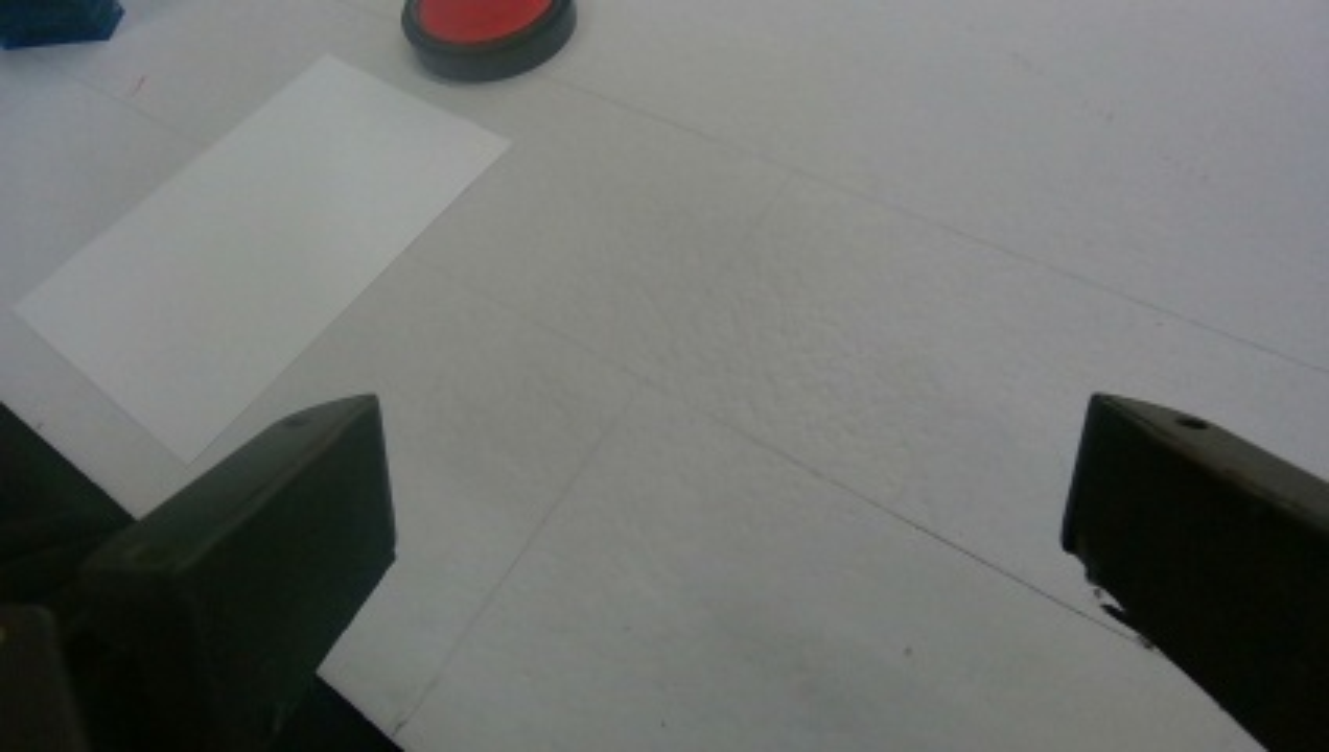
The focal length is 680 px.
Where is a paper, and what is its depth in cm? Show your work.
Position in the image: (261, 239)
Edges: (100, 387), (399, 92)
Size in pixels = √((399 − 100)² + (387 − 92)²) = 420 px
True size ≈ 14.5 cm
Distance from the camera = focal length × true size ÷ size in pixels = 680 × 14.5 ÷ 420 = 23.5 cm
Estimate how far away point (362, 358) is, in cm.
20.8
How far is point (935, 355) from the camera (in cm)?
19.1
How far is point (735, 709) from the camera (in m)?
0.15
